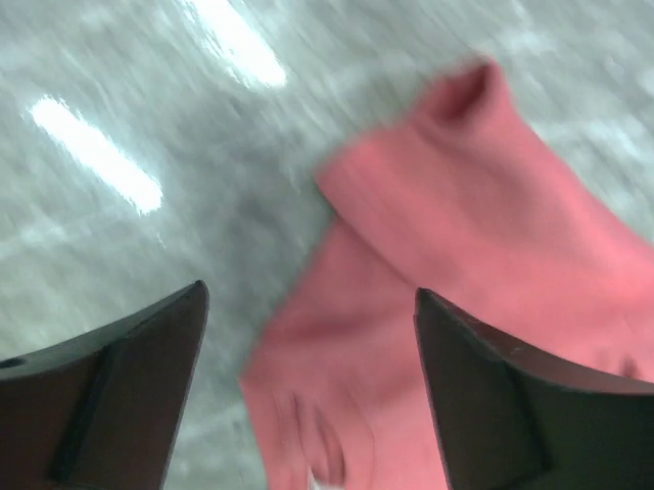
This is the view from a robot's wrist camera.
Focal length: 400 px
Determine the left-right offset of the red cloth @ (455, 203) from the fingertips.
Right by 73 mm

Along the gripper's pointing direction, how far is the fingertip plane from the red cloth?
Approx. 70 mm

